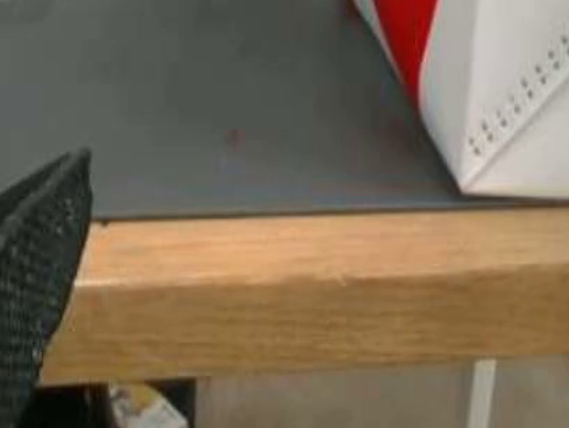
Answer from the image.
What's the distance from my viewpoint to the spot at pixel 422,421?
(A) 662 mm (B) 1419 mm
(B) 1419 mm
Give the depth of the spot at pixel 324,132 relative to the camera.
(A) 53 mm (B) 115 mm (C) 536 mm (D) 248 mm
(D) 248 mm
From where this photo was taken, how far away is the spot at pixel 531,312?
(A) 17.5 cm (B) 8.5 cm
(A) 17.5 cm
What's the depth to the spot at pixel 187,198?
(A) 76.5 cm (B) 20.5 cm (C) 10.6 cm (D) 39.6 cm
(B) 20.5 cm
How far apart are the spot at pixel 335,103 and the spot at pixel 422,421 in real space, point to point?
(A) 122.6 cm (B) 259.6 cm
(A) 122.6 cm
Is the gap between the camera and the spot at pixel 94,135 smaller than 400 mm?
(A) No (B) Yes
(B) Yes
